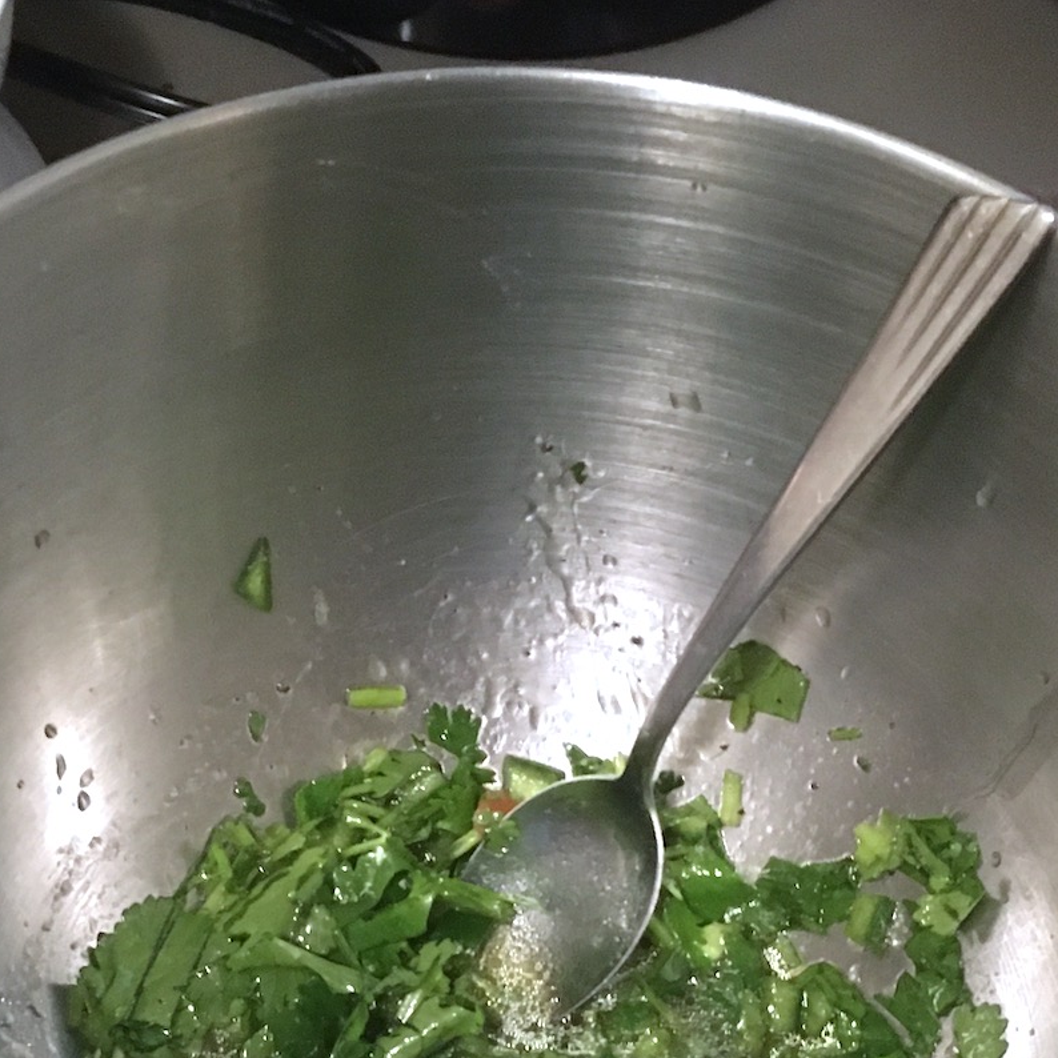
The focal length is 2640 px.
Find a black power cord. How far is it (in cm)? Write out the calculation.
Position in the image: (175, 4)
Edges: (15, 43), (379, 67)
Span in the image = sqrt((379 - 15)^2 + (67 - 43)^2) = 365 px
Real span: about 6.6 cm
Distance from the camera = focal length * real span / span in the image = 2640 * 6.6 / 365 = 47.7 cm
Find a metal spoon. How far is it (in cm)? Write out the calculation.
Position in the image: (613, 814)
Edges: (508, 990), (1005, 200)
Span in the image = sqrt((1005 - 508)^2 + (990 - 200)^2) = 933 px
Real span: about 15.3 cm
Distance from the camera = focal length * real span / span in the image = 2640 * 15.3 / 933 = 43.3 cm
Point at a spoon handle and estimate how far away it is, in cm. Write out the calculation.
Position in the image: (858, 423)
Edges: (625, 774), (1017, 200)
Span in the image = sqrt((1017 - 625)^2 + (774 - 200)^2) = 695 px
Real span: about 10.4 cm
Distance from the camera = focal length * real span / span in the image = 2640 * 10.4 / 695 = 39.5 cm
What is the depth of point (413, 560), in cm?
45.4
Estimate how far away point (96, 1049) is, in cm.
42.7
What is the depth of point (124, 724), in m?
0.441
